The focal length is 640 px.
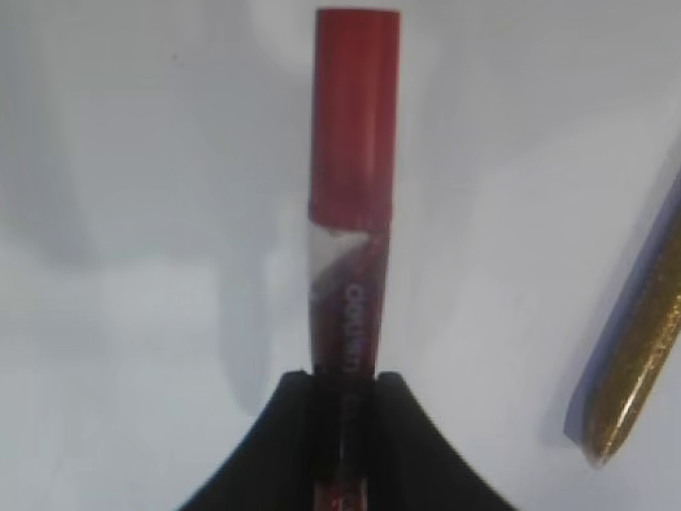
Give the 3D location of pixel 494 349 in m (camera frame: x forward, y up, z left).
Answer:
(0.201, -0.029, -0.048)

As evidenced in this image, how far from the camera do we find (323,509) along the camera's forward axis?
119 mm

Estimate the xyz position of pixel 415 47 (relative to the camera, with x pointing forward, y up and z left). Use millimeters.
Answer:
(178, 58, -21)

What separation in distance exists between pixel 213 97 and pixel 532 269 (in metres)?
0.107

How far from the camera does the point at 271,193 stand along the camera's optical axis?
0.600ft

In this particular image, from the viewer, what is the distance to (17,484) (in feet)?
0.637

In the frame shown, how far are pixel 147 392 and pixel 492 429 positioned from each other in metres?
0.109

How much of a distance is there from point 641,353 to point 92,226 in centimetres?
16.6

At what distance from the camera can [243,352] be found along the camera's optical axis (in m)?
0.192

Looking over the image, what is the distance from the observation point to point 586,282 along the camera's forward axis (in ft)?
0.655

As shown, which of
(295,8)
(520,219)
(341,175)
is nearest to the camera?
(341,175)

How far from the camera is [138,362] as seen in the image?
0.623 ft

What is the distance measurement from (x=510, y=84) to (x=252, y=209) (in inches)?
3.22

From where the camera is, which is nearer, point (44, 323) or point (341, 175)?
point (341, 175)

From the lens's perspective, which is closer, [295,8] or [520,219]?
[295,8]

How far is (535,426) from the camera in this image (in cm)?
20.9

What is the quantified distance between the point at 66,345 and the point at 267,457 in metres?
0.121

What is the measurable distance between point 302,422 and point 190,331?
0.099m

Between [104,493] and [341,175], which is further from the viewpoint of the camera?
[104,493]

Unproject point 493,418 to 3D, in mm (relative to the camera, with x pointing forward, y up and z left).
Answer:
(207, -52, -49)

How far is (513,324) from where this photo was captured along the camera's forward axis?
20.0cm

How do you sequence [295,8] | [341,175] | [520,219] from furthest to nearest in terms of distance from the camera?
[520,219]
[295,8]
[341,175]

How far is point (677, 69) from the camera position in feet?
0.615
